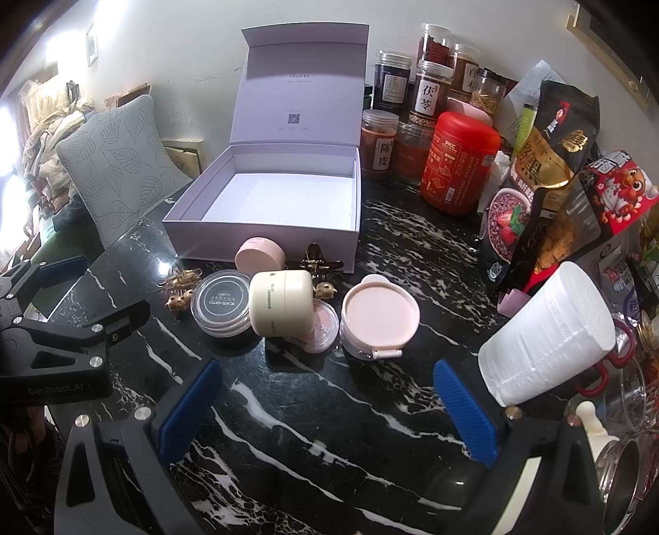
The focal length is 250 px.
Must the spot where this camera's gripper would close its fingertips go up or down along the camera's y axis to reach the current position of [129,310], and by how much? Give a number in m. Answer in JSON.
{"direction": "up", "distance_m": 0.021}

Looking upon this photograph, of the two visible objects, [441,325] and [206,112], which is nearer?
[441,325]

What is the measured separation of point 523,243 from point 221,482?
0.365m

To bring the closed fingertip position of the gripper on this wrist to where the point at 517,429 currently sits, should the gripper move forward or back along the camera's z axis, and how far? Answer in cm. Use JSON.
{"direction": "back", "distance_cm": 7.4}

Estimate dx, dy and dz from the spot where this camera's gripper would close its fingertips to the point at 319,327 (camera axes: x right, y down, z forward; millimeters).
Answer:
(-8, 2, 95)

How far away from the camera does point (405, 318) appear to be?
0.593ft

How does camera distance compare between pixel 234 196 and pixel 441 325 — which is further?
pixel 234 196

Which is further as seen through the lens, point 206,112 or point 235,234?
point 206,112

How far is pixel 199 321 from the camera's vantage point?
0.201 m

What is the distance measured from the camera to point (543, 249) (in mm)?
202

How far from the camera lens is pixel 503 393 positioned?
17.6 centimetres

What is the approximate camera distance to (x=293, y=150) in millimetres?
377

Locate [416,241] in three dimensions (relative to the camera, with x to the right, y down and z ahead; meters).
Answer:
(0.118, -0.057, 0.318)

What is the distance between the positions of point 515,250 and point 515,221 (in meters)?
0.032

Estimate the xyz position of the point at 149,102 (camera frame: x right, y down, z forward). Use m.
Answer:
(-0.693, -0.709, 0.601)

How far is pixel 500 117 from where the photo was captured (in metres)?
0.301

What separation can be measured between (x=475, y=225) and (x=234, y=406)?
410mm

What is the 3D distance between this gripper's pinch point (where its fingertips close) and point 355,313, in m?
0.058

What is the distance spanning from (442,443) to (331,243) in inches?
8.46

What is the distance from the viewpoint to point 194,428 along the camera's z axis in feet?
0.247

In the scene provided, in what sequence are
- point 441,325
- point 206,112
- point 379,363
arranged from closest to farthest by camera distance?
point 379,363 → point 441,325 → point 206,112

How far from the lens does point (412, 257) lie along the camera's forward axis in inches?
11.76

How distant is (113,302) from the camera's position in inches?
9.29

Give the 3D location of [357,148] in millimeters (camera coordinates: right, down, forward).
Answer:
(48, -219, 363)

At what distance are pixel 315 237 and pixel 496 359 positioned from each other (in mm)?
209

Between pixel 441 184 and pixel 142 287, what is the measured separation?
43.4 centimetres

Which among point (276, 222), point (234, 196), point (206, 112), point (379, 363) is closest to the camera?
point (379, 363)
